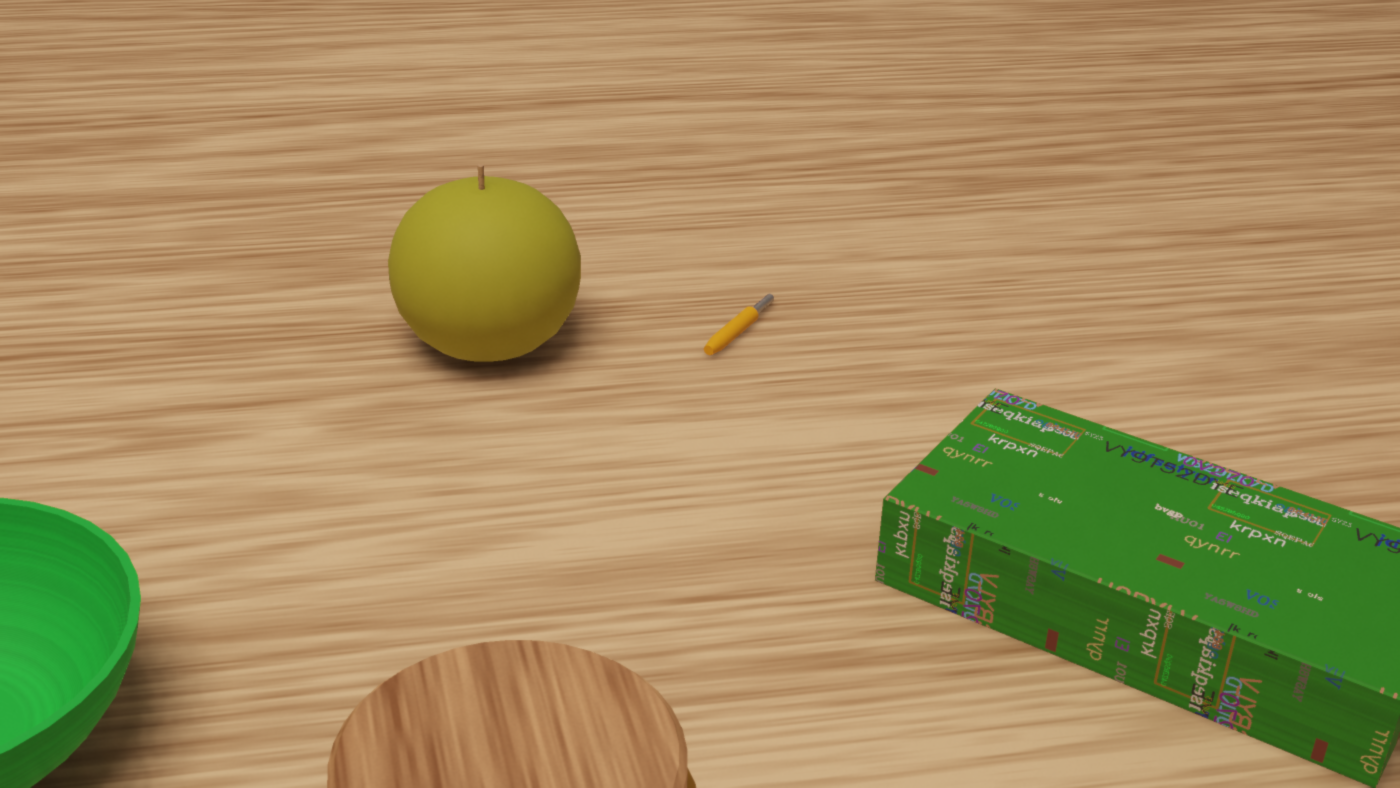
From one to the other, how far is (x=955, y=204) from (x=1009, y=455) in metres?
0.280

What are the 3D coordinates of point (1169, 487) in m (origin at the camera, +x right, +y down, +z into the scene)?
(0.162, 0.032, 0.593)

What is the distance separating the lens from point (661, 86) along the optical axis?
98.1cm

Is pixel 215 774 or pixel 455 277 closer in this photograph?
pixel 215 774

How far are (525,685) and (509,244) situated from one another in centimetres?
30.3

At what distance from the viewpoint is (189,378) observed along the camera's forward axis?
27.75 inches

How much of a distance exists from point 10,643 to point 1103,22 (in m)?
0.784

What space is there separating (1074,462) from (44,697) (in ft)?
1.146

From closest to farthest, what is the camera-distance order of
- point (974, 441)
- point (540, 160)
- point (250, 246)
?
1. point (974, 441)
2. point (250, 246)
3. point (540, 160)

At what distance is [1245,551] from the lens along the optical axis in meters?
0.563

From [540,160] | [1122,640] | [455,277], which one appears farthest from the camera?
[540,160]

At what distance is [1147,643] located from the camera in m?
0.548

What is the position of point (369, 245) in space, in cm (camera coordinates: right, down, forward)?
(-15.5, -7.0, 80.8)

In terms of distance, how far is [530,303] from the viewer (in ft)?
2.249

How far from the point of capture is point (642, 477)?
2.145 ft

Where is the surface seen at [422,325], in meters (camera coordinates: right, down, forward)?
(-0.112, -0.028, 0.693)

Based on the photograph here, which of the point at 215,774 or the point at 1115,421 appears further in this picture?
the point at 1115,421

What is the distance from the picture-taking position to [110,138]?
902 millimetres

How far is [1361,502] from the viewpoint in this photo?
2.140 ft

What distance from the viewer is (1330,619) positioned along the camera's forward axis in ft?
1.754

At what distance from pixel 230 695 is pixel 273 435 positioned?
14.9 centimetres

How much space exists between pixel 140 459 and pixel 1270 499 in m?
0.413
